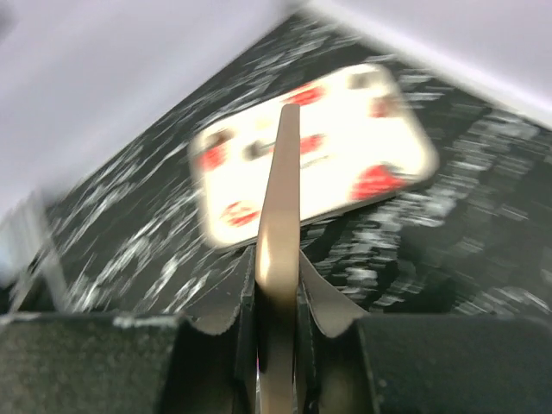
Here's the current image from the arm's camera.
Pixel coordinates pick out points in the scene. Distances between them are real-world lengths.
What's the distance between the spot at (306, 25) and the spot at (459, 108)? 37.4 cm
Next, the distance between the spot at (447, 233) and the spot at (377, 117). 21.4 cm
Estimate the camera's range to the spot at (499, 50). 45.4 cm
What distance is the spot at (377, 117) from the camera at? 53.2 cm
Can you tell if the spot at (447, 233) is closer to the camera than the spot at (292, 248)? No
Is the spot at (200, 125) at a shallower depth than the spot at (459, 108)? No
I'd like the distance from the camera to the spot at (306, 25). 70.0 cm
How far apart are the spot at (292, 248) and the spot at (499, 50) in real space, point to point? 51.1 cm
